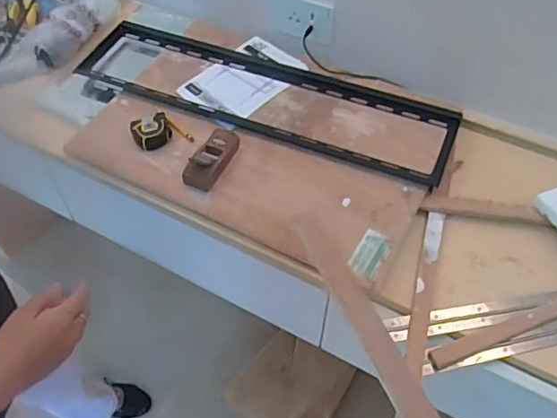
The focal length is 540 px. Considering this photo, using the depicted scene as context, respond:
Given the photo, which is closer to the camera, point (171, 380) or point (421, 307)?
point (421, 307)

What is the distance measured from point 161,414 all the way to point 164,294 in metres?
0.318

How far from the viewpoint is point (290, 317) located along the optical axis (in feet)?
3.066

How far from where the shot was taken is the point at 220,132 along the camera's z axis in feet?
2.787

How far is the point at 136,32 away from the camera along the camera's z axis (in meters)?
1.030

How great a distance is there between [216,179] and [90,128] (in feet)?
0.775

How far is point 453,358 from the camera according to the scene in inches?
26.69

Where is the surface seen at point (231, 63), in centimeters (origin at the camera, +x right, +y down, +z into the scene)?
(-8.5, -26.3, 97.5)

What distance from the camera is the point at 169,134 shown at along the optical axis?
85.8cm

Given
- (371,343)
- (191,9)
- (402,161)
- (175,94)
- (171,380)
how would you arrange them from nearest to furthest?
1. (371,343)
2. (402,161)
3. (175,94)
4. (191,9)
5. (171,380)

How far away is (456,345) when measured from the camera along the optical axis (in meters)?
0.683

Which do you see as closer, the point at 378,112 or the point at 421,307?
the point at 421,307

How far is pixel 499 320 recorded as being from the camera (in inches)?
28.33

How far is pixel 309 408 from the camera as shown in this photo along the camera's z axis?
1.378 meters

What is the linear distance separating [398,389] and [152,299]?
1040 millimetres

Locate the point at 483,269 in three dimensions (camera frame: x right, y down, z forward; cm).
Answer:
(28.8, 8.5, 76.6)

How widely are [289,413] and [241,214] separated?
0.783 meters

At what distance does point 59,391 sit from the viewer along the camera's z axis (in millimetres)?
1111

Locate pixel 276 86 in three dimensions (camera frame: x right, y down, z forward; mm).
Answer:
(-4, -213, 941)

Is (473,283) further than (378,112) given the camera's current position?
No

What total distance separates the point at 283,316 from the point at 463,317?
1.054 ft

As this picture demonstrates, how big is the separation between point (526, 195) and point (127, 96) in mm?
662

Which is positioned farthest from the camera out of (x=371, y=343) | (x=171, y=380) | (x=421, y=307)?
(x=171, y=380)
